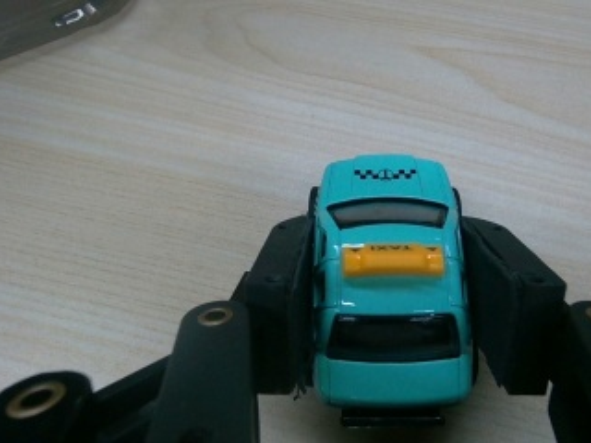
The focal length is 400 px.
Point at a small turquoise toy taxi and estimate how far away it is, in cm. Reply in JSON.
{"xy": [388, 285], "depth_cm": 8.0}
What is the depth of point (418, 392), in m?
0.075
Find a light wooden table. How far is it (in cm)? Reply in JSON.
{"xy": [146, 167], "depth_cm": 13.1}
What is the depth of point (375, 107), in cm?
13.9
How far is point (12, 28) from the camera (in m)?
0.151
